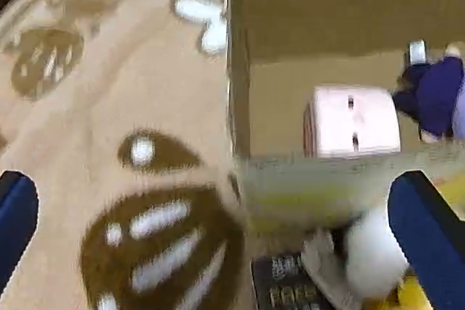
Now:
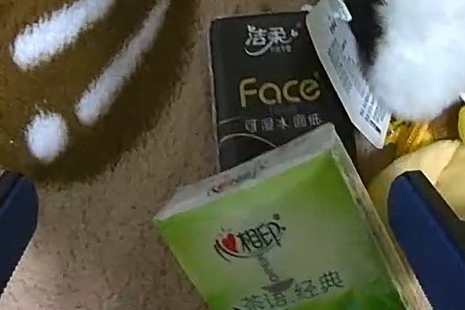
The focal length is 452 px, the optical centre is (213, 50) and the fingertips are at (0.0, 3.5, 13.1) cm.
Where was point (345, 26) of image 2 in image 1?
[329, 255]
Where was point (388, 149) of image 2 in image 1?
out of view
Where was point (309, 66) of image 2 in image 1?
[308, 279]
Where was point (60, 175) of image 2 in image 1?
out of view
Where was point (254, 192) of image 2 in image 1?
out of view
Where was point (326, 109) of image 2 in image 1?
[320, 302]
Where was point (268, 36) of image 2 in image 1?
[284, 265]
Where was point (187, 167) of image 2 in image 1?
out of view
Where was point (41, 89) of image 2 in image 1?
[149, 304]
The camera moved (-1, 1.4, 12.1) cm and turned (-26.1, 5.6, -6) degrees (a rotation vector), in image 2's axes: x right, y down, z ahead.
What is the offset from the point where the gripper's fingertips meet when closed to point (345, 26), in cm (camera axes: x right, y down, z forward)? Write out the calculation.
In image 1: (329, 255)
Lens distortion: too large to triangulate
Depth by eye ~ 13.6 cm
Right of the camera = (x - centre x) * depth / focal length = (345 - 213) * 13.6 / 452 = 4.0 cm
Down from the camera = (y - centre y) * depth / focal length = (26 - 50) * 13.6 / 452 = -0.7 cm
Offset = (right, down, depth) - fingertips = (4.0, -0.7, 13.6) - (0.0, 3.5, 13.1) = (4.0, -4.2, 0.5) cm
Between the fingers? no
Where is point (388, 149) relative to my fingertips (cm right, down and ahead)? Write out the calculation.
In image 1: out of view, so can't triangulate
Depth by eye ~ 14.1 cm
Right of the camera ~ 5.9 cm
Down from the camera ~ 3.3 cm
Offset = (right, down, depth) - fingertips = (5.9, 3.3, 14.1) - (0.0, 3.5, 13.1) = (5.9, -0.2, 1.0) cm
Between the fingers? no
